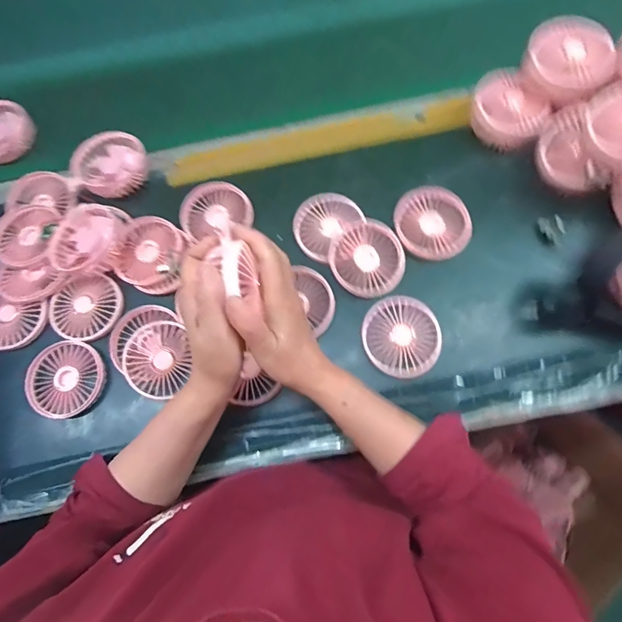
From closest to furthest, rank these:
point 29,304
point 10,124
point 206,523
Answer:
1. point 206,523
2. point 29,304
3. point 10,124

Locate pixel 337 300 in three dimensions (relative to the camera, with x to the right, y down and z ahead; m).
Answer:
(0.032, -0.013, 0.468)

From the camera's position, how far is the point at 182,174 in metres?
0.53

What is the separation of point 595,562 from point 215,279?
1017 mm

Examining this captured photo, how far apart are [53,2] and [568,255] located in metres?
1.07

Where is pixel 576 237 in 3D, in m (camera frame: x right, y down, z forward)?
(0.318, -0.088, 0.468)

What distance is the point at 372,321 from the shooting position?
45.4 cm

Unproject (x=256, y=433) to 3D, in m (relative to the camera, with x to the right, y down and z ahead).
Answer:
(-0.062, 0.138, 0.440)

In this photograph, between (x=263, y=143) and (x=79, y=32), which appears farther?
(x=79, y=32)

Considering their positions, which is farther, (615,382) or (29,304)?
(29,304)

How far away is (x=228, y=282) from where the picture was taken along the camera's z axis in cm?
32.4

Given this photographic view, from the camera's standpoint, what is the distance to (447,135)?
51.7cm

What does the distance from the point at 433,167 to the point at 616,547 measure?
86.4 cm

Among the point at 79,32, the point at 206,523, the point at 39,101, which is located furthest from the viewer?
the point at 79,32

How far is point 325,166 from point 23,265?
0.41 m

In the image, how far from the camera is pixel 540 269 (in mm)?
473

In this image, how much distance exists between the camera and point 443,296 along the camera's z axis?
0.49 m

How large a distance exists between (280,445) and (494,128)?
0.46 m

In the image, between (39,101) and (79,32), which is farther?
(79,32)

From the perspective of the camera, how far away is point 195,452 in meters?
0.38

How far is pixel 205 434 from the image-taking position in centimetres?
38.0

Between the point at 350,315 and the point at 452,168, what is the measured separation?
0.24 meters

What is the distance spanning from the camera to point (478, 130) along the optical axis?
1.642 feet
